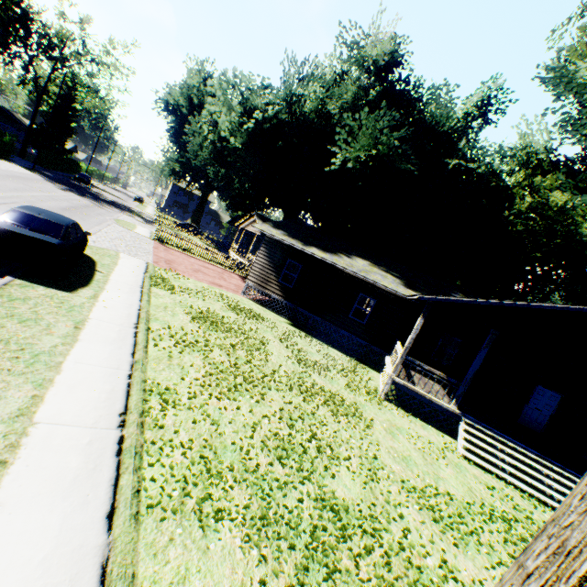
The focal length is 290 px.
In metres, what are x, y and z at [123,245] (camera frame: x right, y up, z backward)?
(-10.29, 2.91, -17.75)

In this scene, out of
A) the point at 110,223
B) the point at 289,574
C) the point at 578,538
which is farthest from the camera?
the point at 110,223

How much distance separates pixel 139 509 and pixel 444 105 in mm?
32056

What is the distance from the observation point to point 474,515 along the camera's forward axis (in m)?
7.01

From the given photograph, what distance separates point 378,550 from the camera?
4.79 meters

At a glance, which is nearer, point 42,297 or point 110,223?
point 42,297

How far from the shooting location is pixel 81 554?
2977 mm

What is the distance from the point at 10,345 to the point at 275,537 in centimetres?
564

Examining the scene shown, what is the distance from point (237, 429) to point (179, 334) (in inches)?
172

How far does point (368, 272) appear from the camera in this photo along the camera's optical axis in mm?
16938

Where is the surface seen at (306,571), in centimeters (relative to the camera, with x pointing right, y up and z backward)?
(18, -373, -394)

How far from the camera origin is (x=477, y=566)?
17.9ft

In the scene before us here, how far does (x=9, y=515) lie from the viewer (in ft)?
9.89

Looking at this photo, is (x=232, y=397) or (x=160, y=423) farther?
(x=232, y=397)

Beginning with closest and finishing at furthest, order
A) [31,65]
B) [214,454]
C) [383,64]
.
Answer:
[214,454], [383,64], [31,65]

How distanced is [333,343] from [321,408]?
926 centimetres

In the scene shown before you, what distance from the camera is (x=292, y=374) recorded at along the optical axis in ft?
34.1

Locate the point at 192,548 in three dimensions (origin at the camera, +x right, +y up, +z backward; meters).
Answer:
(-1.23, -3.11, -3.58)

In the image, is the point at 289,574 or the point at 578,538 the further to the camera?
the point at 289,574

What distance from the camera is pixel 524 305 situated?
10461mm

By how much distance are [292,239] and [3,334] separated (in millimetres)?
14231

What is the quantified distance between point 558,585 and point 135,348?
7.77m

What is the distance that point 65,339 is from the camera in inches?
246
